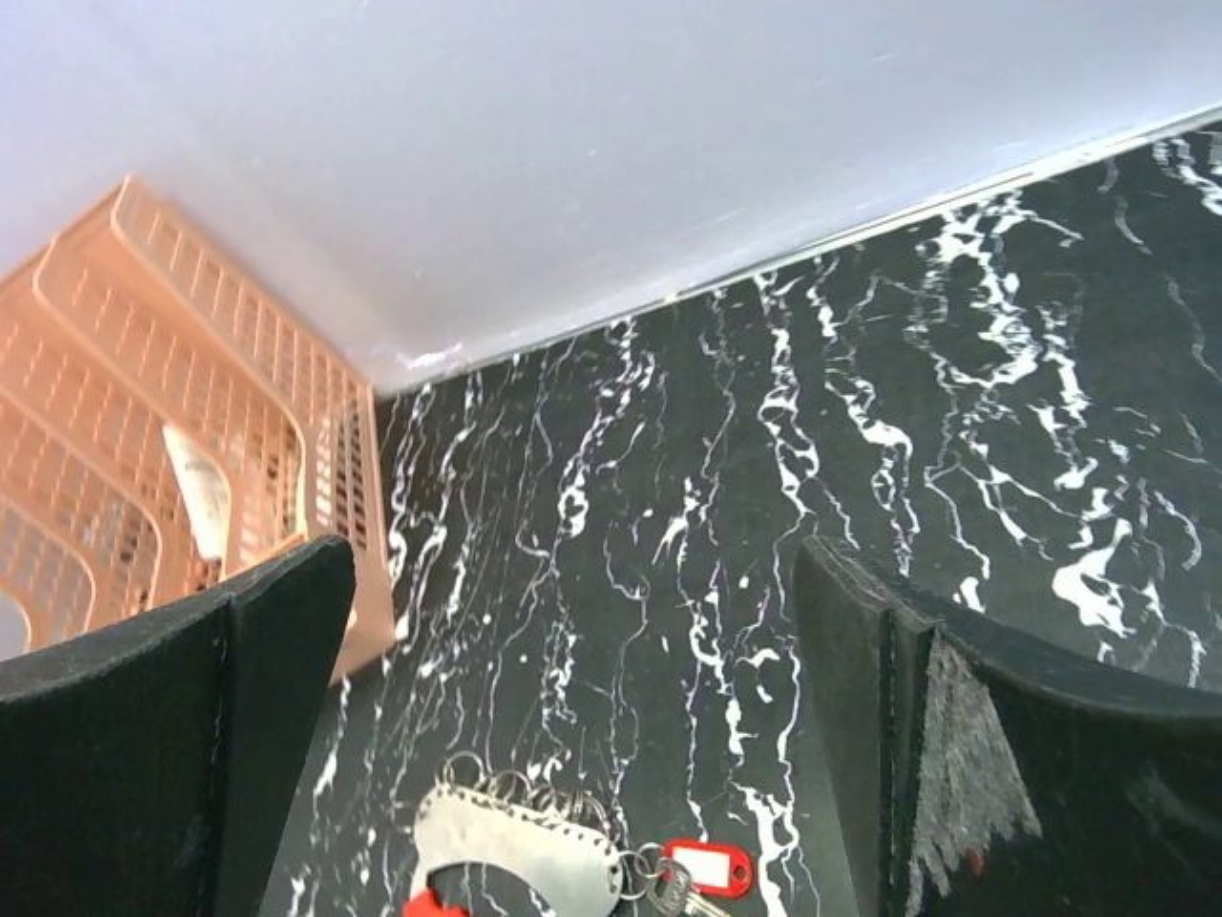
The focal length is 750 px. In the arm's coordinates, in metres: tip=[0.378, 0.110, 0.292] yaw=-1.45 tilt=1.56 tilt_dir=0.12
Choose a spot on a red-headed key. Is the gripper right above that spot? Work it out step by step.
Red-headed key: pixel (718, 868)
Going straight down, the gripper lands at: (891, 833)
Error right in the picture ≈ -0.084 m
Error up in the picture ≈ -0.005 m
Picture right, in the arm's axes = (cos(yaw), sin(yaw)) = (cos(-1.45), sin(-1.45)) = (0.121, -0.993)
Picture up, in the arm's axes = (-sin(yaw), cos(yaw)) = (0.993, 0.121)
Move = error right × picture right + error up × picture up = -0.084 × (0.121, -0.993) + (-0.005) × (0.993, 0.121) = (-0.015, 0.083) m
New position = tip + move = (0.378, 0.110) + (-0.015, 0.083) = (0.363, 0.193) m
Distance to move = √((-0.015)² + 0.083²) = 0.084 m
Lined up (within 0.02 m)? 0.084 ≥ 0.02, so no
